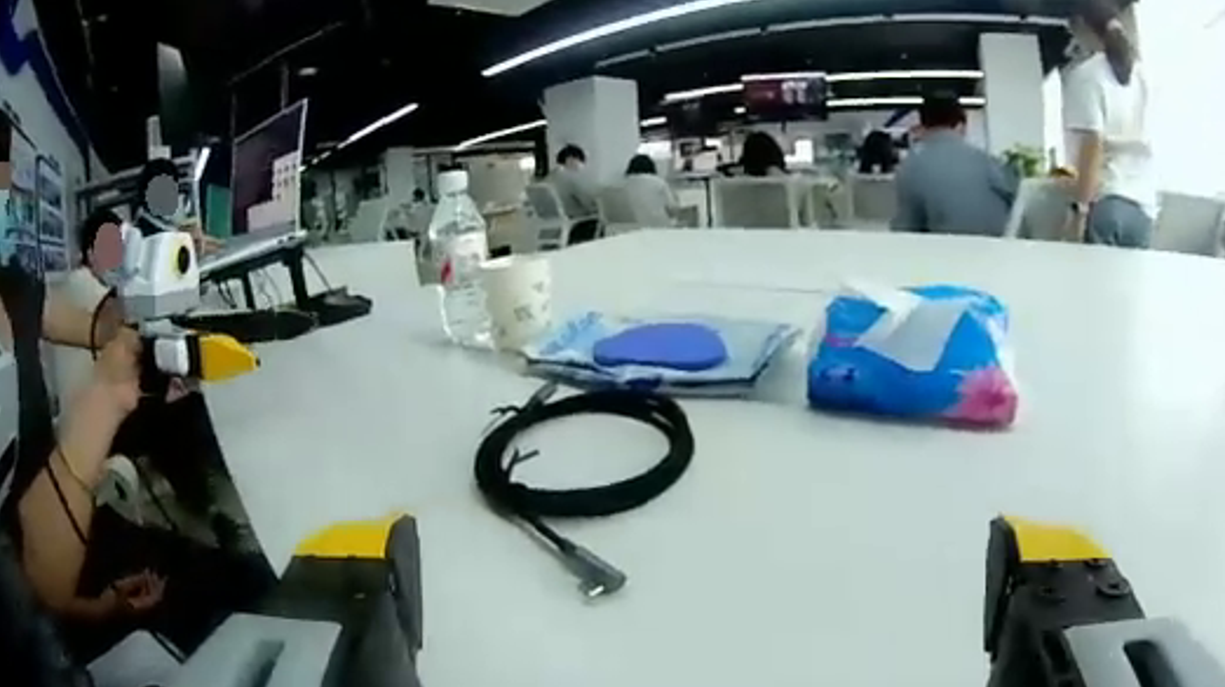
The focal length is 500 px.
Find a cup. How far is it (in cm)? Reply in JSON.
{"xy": [519, 282], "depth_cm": 43.7}
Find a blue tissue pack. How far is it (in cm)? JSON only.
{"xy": [707, 355], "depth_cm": 37.6}
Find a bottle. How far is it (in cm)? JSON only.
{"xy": [456, 230], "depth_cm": 46.2}
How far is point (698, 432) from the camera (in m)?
0.298
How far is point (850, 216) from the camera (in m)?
2.997
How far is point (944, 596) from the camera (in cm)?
14.6
